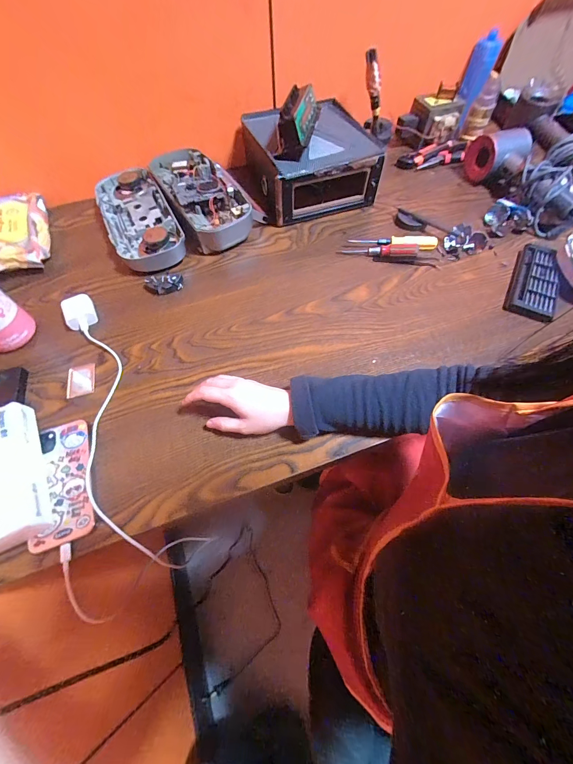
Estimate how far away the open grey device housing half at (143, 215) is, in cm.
58.3
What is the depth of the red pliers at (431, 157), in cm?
66.7
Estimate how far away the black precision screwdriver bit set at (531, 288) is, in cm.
50.1
